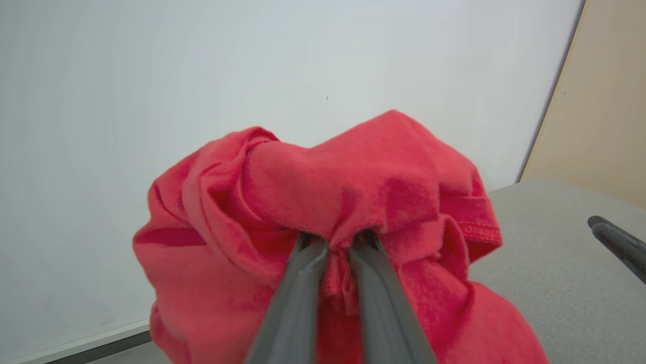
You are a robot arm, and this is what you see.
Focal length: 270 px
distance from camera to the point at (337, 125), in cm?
Its depth is about 72.2 centimeters.
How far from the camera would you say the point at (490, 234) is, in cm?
Maybe 11.0 centimeters.
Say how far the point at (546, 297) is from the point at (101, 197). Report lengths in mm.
Looks like 811 millimeters.
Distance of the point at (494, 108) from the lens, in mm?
The camera is 1109 millimeters from the point at (494, 108).
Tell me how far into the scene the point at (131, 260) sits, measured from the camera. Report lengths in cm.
I'd say 55.9 centimeters.
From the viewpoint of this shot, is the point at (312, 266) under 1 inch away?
No
